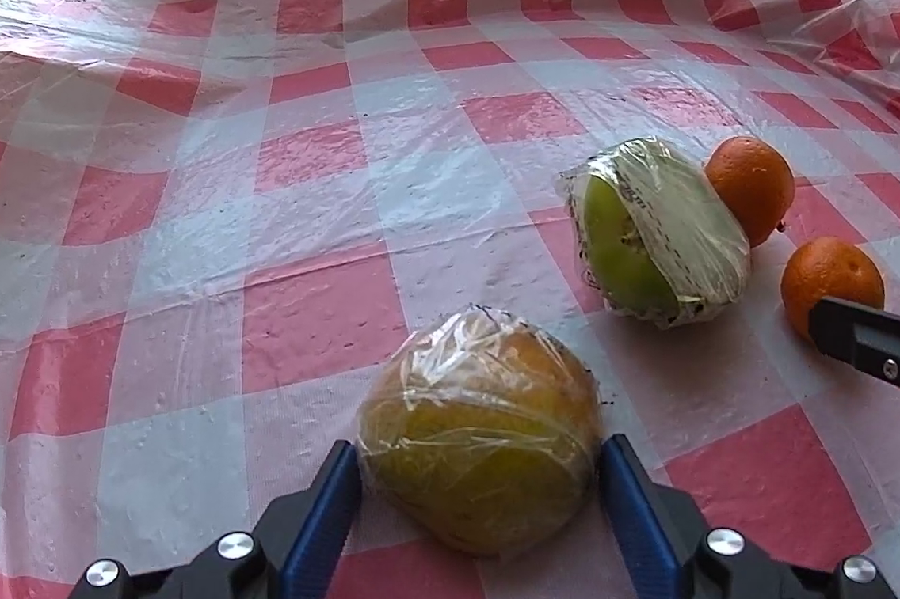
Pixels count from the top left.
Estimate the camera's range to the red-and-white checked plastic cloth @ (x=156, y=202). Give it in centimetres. 20.9 centimetres
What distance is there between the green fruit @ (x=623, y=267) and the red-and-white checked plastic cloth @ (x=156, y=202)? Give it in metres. 0.229 metres
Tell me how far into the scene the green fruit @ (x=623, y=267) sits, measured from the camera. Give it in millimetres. 133 millimetres
